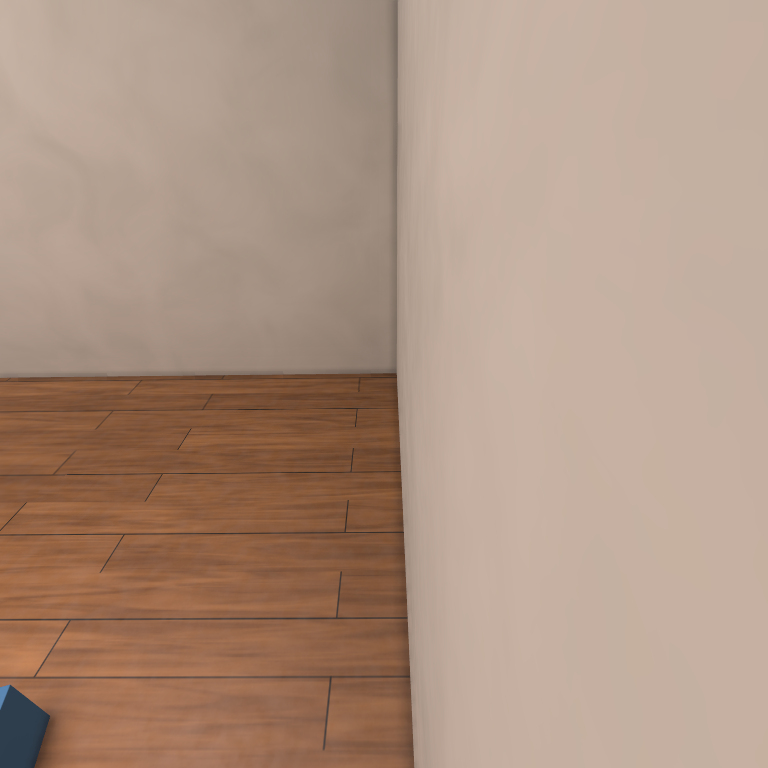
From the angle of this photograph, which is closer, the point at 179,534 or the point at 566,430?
the point at 566,430

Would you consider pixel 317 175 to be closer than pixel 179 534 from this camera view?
No

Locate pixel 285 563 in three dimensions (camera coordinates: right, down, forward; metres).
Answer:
(-0.312, 0.569, 1.263)

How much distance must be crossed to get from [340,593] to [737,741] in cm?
127.5

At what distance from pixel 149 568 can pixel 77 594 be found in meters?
0.194

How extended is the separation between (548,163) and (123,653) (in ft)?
4.675

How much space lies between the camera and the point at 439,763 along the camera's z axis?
39.9cm

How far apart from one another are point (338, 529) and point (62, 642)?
0.796m

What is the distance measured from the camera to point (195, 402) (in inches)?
78.74

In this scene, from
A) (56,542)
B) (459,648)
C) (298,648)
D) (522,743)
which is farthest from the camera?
(56,542)

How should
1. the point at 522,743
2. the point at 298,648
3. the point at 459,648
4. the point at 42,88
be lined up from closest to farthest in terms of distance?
the point at 522,743 < the point at 459,648 < the point at 298,648 < the point at 42,88

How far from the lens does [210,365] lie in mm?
2179

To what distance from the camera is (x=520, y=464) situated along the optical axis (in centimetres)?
14.2

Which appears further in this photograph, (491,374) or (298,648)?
(298,648)

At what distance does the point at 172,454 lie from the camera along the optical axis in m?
1.688

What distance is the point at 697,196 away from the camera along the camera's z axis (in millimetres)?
60

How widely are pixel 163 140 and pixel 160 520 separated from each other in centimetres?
147.5

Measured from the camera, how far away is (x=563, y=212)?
0.347 feet

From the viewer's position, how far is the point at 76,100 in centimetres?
152.7

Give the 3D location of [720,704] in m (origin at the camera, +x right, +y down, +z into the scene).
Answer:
(0.048, 0.046, 0.057)

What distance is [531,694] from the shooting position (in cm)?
13.4

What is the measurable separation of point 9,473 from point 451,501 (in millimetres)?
2057

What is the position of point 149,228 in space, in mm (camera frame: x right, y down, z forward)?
(-1051, -697, 1785)
